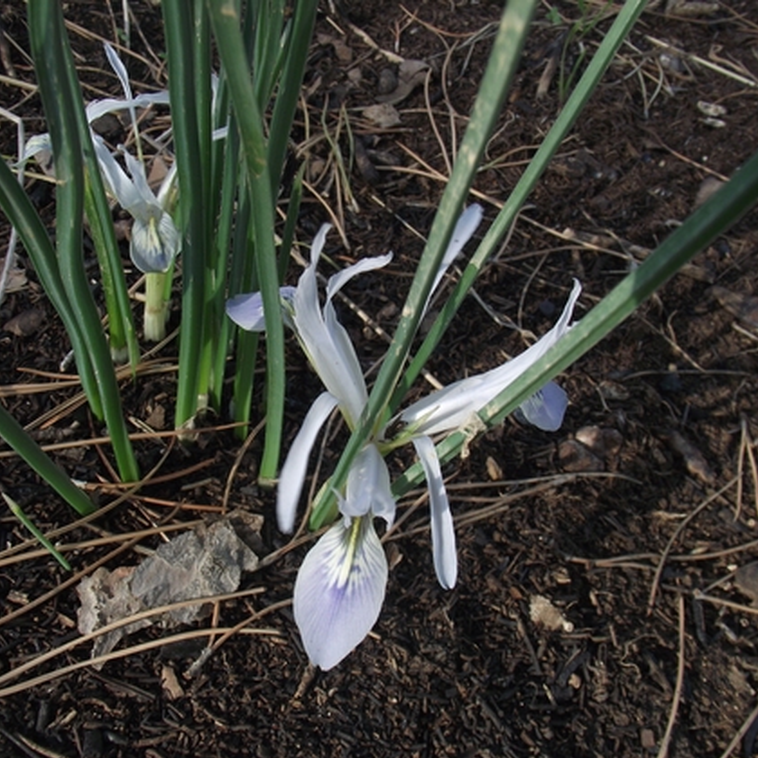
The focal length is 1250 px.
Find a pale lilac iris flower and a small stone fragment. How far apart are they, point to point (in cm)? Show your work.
Pale lilac iris flower: pixel (369, 488), depth: about 19.9 cm
Small stone fragment: pixel (755, 309), depth: about 30.3 cm
Offset in the image plane: about 10.3 cm
Depth offset = 30.3 - 19.9 = 10.4 cm
Distance = sqrt(offset in the image plane^2 + depth offset^2) = sqrt(10.3^2 + 10.4^2) = 14.6 cm
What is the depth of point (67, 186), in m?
0.188
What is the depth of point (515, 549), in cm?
25.1
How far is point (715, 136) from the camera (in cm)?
34.3
